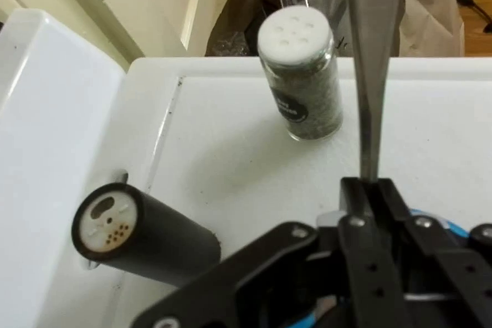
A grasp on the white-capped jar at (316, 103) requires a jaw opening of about 42 mm.
